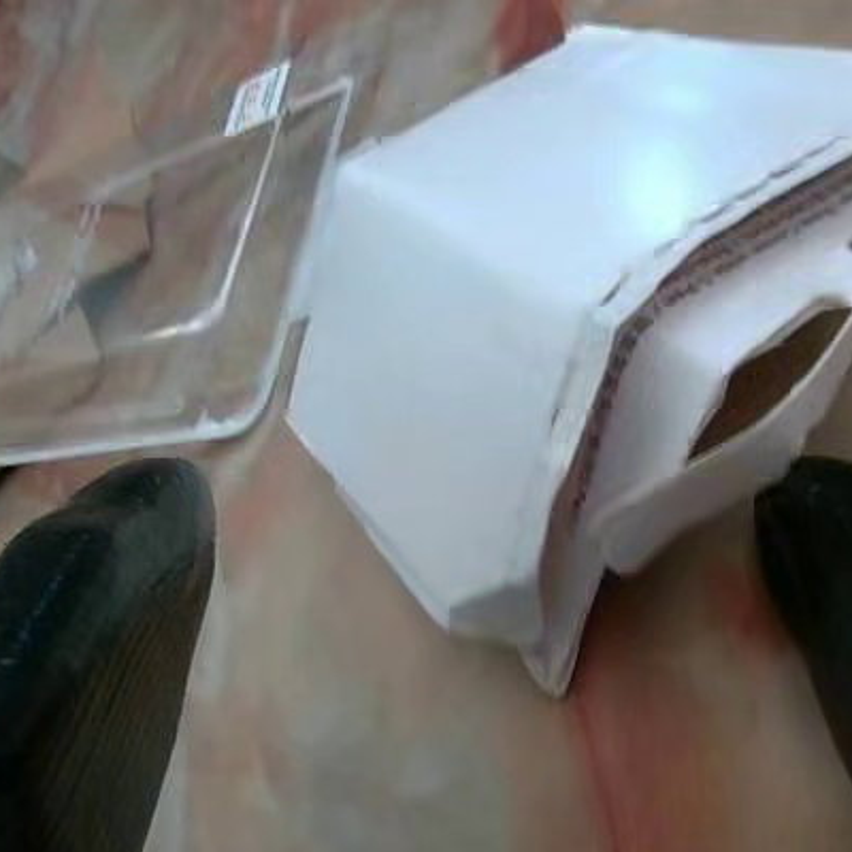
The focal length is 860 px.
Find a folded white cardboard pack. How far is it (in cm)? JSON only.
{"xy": [623, 299], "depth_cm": 9.2}
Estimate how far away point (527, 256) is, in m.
0.105
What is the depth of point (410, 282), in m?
0.126
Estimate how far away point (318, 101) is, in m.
0.240
